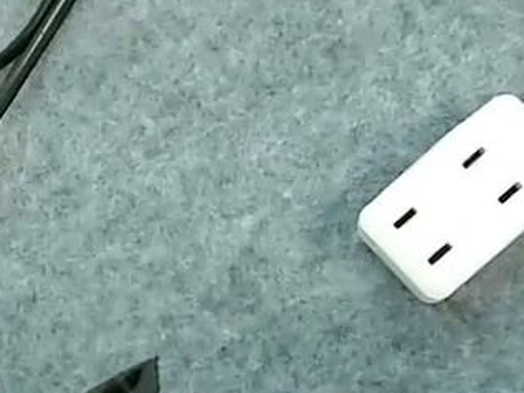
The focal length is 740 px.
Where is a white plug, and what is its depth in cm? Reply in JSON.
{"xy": [508, 164], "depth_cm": 17.7}
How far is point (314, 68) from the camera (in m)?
0.209
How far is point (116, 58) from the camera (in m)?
0.226
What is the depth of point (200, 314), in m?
0.213
